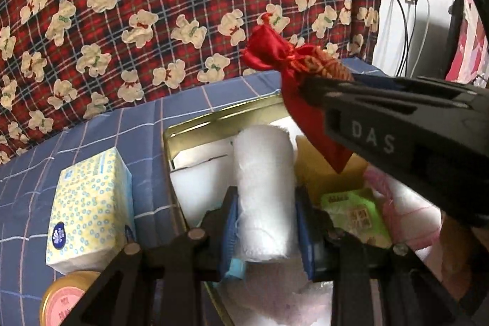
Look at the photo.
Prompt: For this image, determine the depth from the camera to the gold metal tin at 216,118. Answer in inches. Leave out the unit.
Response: 10.2

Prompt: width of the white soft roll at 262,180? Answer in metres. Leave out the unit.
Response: 0.029

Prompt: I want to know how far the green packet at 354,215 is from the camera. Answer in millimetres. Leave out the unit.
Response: 158

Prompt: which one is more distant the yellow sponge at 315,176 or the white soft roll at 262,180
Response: yellow sponge

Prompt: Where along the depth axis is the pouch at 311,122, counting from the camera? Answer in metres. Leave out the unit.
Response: 0.148

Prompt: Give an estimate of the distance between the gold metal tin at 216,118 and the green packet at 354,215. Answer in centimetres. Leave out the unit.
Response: 18.8

